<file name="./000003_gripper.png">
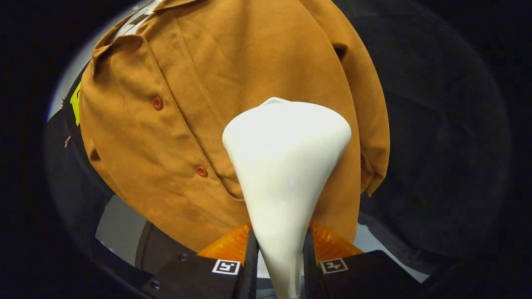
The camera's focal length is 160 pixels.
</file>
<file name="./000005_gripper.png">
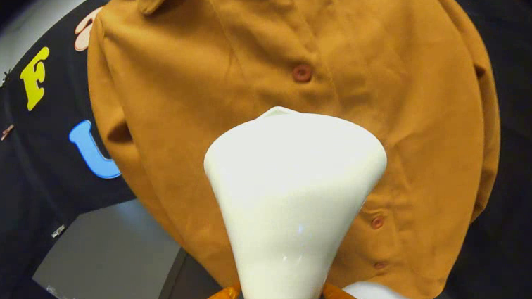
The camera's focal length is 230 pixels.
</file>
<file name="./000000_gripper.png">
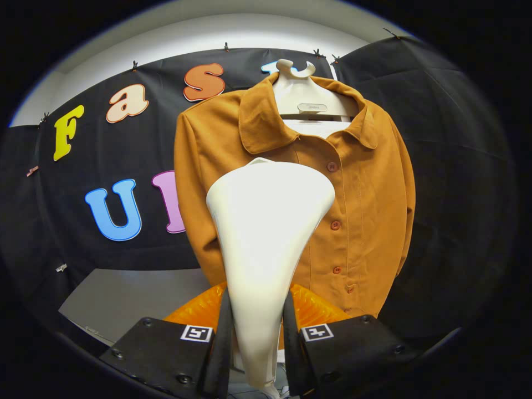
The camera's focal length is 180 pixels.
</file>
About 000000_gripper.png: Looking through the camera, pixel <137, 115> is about 23.9 inches away.
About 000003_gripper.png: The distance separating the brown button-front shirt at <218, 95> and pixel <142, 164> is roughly 6.1 inches.
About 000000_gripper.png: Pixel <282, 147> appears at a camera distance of 9.2 inches.
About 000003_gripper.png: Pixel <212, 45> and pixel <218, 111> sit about 3.2 inches from each other.
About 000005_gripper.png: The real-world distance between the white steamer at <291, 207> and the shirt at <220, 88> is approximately 5.0 inches.
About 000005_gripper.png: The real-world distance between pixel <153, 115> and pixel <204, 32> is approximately 3.7 inches.
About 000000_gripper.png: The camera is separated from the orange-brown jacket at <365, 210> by 10.6 inches.
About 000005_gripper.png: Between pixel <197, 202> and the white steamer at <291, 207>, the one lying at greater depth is pixel <197, 202>.
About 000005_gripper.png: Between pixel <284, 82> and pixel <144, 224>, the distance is 13.5 inches.
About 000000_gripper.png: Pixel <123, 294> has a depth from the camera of 11.5 inches.
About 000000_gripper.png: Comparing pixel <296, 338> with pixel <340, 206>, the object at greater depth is pixel <340, 206>.
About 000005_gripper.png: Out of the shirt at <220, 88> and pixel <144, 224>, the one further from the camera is pixel <144, 224>.
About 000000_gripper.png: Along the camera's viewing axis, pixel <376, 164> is 10.4 inches out.
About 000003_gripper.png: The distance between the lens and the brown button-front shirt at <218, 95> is 5.7 inches.
